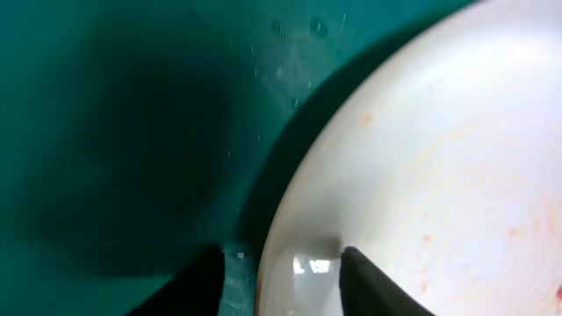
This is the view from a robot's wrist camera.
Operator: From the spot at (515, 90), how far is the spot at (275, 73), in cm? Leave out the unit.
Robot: 8.5
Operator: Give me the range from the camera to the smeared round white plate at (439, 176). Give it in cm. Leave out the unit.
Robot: 10.1
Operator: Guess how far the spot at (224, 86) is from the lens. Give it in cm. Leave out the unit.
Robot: 8.5
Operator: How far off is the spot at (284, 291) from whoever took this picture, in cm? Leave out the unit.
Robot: 10.0
